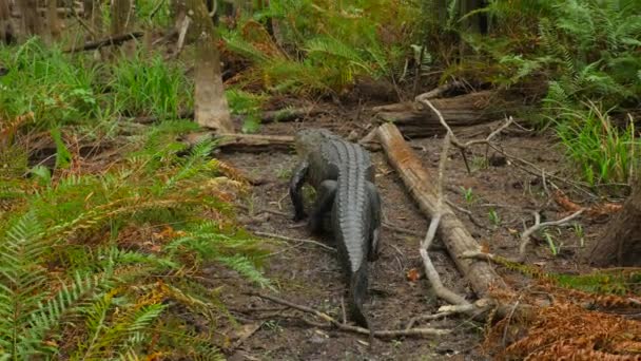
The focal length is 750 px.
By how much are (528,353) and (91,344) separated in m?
1.72

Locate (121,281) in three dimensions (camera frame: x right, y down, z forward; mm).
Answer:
(-810, 410, 3062)

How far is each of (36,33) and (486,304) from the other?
21.5 feet

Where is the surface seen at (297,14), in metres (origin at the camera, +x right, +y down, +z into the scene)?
(-0.26, -1.94, 8.77)

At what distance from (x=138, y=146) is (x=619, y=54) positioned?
3.98 m

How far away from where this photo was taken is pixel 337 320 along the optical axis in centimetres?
356

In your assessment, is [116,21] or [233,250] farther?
[116,21]

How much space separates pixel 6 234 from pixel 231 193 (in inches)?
72.3

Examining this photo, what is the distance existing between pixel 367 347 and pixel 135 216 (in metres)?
1.36

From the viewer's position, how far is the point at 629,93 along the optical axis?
19.5 feet

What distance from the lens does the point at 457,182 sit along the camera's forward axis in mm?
5492

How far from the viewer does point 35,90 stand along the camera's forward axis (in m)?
6.09

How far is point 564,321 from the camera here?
3049 mm

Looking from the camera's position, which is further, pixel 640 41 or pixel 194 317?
pixel 640 41

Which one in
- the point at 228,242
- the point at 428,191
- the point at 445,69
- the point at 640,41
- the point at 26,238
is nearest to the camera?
the point at 26,238

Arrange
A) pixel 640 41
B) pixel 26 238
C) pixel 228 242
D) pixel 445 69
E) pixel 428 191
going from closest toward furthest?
pixel 26 238 < pixel 228 242 < pixel 428 191 < pixel 640 41 < pixel 445 69

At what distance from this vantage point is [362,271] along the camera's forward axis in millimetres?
3727

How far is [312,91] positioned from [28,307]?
16.4 feet

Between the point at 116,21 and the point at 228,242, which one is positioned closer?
the point at 228,242

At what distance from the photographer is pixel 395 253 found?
172 inches

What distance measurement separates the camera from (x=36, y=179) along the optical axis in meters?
4.38

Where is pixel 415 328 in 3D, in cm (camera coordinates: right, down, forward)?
(44, 69, 348)

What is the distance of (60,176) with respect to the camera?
461 cm
